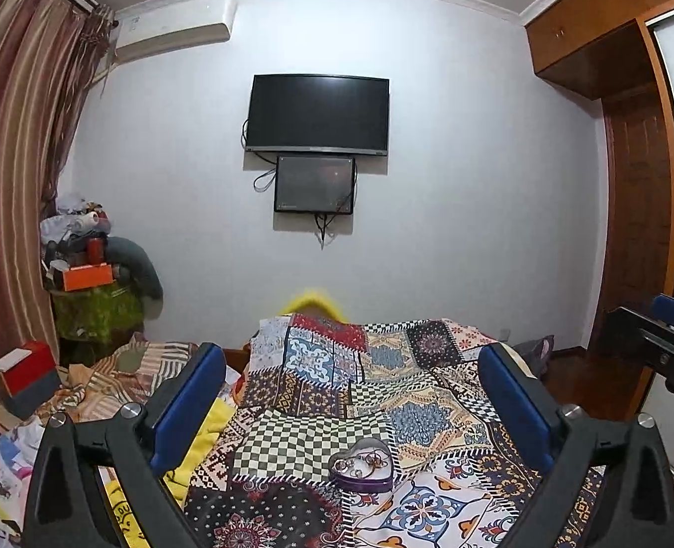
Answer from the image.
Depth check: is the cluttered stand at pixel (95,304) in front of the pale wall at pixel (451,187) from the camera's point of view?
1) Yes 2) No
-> 1) Yes
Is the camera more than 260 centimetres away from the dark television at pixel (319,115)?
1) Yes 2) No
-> 2) No
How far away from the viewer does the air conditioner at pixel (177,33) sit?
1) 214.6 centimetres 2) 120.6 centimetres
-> 2) 120.6 centimetres
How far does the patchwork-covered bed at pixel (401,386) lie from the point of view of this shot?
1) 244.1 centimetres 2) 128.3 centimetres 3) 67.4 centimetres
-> 3) 67.4 centimetres
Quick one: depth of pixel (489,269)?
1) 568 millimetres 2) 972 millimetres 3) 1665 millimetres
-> 3) 1665 millimetres
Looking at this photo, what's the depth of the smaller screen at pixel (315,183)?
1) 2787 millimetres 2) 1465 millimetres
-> 2) 1465 millimetres
